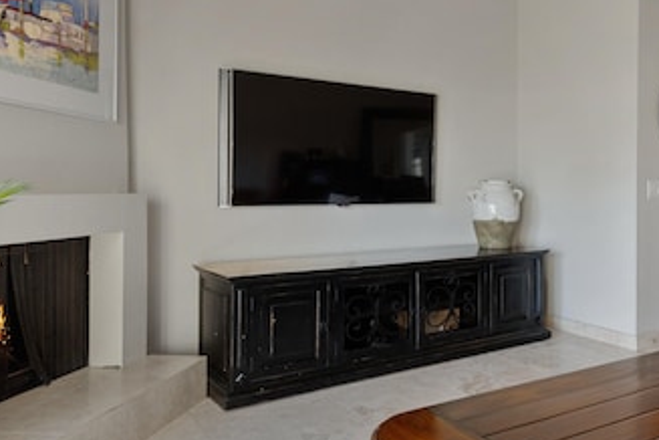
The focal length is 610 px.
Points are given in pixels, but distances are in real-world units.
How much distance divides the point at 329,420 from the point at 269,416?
297mm

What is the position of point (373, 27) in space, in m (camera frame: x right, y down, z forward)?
(0.32, -1.31, 4.08)

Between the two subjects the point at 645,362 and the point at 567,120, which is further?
the point at 567,120

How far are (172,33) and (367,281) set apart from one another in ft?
5.79

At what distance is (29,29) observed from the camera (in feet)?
9.54

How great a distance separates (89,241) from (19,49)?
922mm

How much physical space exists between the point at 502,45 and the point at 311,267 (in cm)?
246

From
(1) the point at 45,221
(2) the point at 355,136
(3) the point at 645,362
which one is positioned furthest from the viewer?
(2) the point at 355,136

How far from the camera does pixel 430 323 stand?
3775 mm

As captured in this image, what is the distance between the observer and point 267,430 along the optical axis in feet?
9.43

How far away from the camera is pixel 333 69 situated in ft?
12.9

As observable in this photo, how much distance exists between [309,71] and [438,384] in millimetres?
2052

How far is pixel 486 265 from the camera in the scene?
3904 millimetres

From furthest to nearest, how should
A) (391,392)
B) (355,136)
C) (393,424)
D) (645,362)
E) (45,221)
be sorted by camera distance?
1. (355,136)
2. (391,392)
3. (45,221)
4. (645,362)
5. (393,424)

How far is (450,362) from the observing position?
3.78m

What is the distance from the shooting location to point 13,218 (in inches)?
102

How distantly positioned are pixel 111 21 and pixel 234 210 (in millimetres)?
1185

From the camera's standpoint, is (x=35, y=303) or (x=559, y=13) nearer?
(x=35, y=303)

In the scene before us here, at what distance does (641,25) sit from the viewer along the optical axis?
359cm

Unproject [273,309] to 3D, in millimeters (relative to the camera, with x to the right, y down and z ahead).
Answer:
(-260, 452, 3225)

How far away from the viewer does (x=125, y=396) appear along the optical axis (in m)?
2.78

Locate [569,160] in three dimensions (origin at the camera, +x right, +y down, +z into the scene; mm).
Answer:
(1759, -433, 4177)
